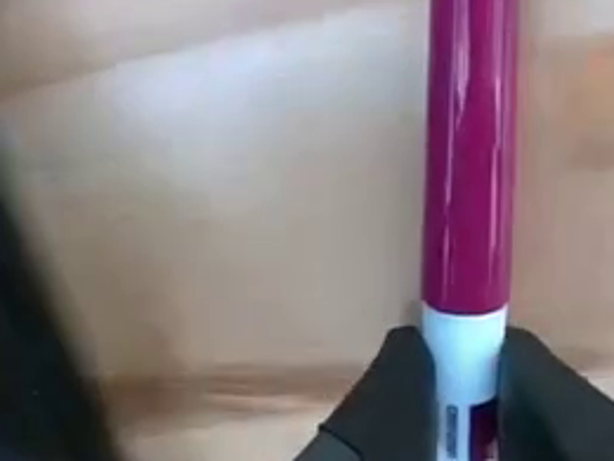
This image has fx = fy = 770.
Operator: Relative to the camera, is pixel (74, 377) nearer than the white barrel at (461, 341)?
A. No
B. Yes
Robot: A. No
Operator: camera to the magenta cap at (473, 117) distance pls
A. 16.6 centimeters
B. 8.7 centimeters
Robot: B. 8.7 centimeters
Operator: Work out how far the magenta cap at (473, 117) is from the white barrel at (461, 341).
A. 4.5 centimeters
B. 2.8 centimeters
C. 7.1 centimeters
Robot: B. 2.8 centimeters
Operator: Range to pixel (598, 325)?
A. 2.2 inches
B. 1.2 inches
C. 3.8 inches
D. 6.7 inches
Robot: C. 3.8 inches
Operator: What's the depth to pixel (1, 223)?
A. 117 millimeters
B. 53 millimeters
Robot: A. 117 millimeters
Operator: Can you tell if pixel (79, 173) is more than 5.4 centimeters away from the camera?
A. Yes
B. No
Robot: A. Yes
